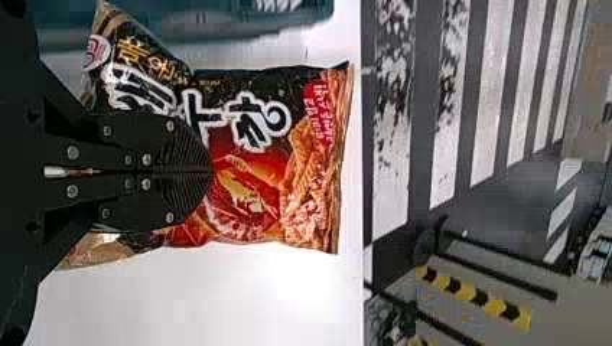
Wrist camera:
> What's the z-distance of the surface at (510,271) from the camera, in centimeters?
267.3
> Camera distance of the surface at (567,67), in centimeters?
443.0
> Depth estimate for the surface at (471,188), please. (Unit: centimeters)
297.2
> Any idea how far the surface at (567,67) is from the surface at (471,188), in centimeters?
309.1
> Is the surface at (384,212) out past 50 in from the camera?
Yes.
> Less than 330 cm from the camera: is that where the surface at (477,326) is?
Yes.
